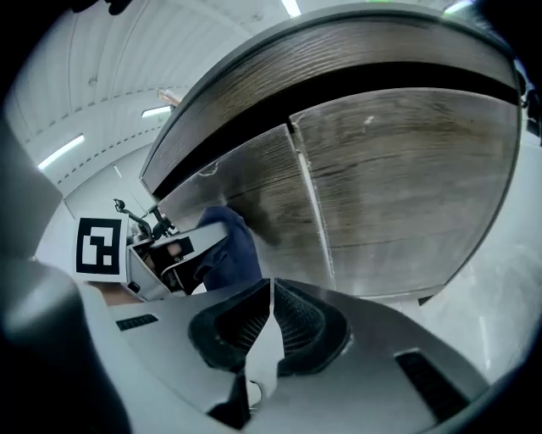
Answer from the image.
Query: How far does the cloth located at (230, 247) lie from the point of view of this shot?
Result: 0.186 metres
Query: Measure the straight-line distance from pixel (313, 108) to the cloth located at (230, 247).
Result: 0.200 metres
Query: Depth-wise, which is further back, pixel (167, 145) or pixel (260, 136)?
Result: Pixel (167, 145)
Query: Give me the range from the camera to pixel (366, 175).
Result: 0.119 metres
